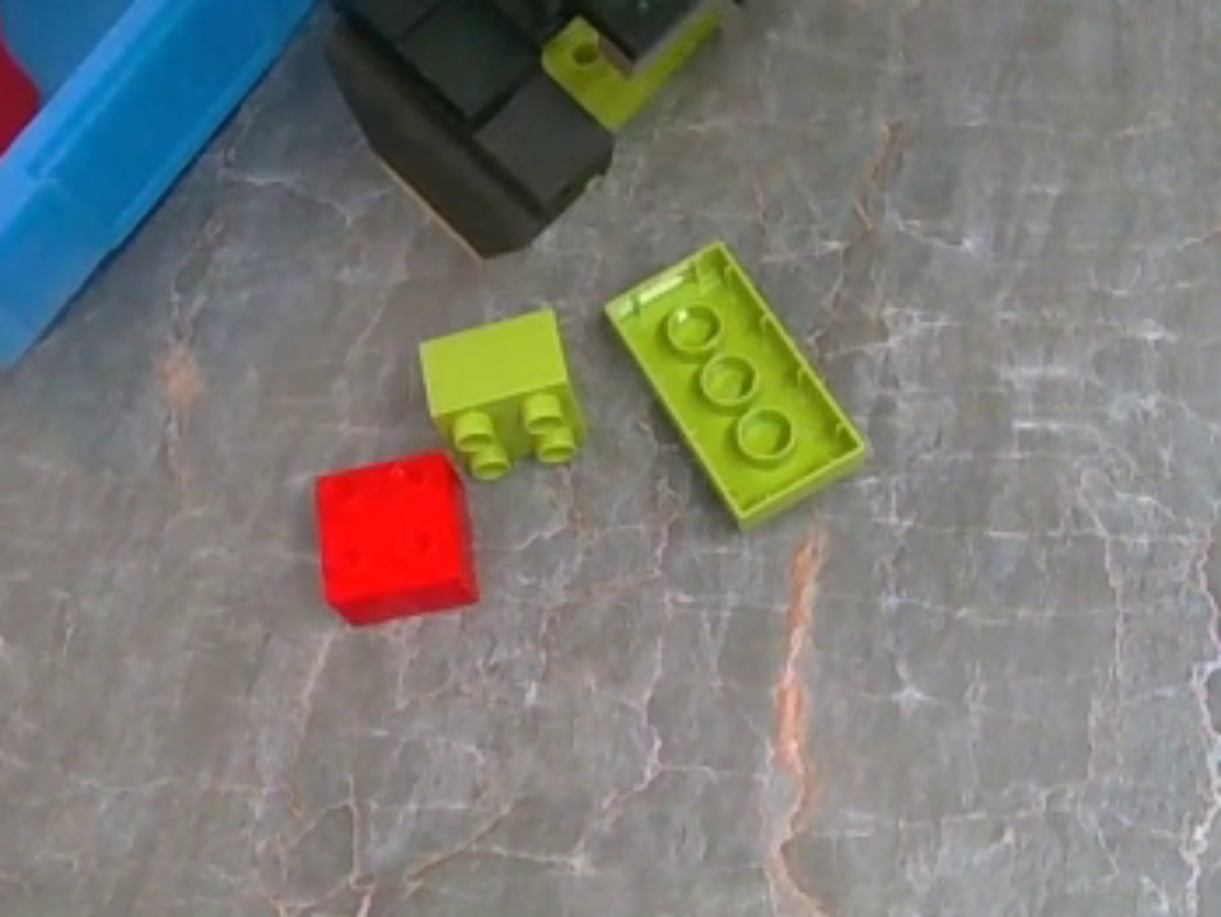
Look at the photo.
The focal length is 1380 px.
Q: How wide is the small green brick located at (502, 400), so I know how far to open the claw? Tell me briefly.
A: About 3.1 cm, judging by the image.
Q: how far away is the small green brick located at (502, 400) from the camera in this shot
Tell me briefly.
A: It's about 30.3 cm away.
